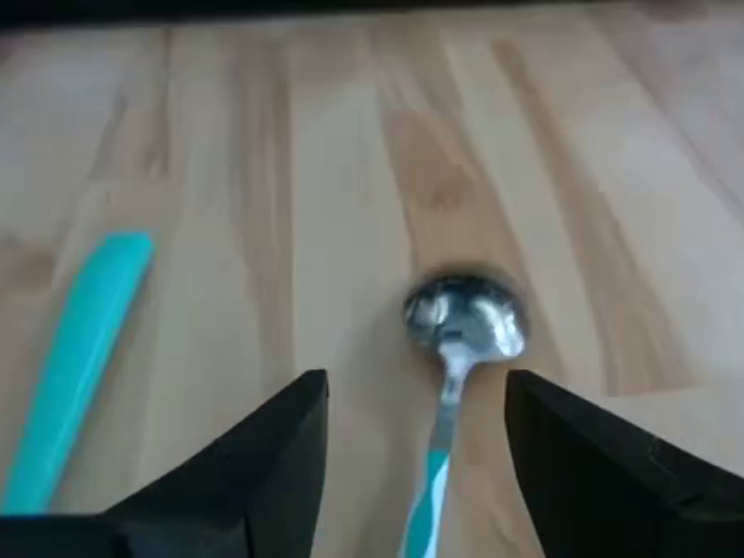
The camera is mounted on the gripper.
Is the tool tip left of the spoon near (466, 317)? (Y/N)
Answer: Y.
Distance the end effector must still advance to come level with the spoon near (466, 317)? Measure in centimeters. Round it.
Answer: About 6 cm.
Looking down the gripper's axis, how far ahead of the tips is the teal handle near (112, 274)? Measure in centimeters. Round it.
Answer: About 8 cm.
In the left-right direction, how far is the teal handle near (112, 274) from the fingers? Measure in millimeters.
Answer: Left 100 mm.
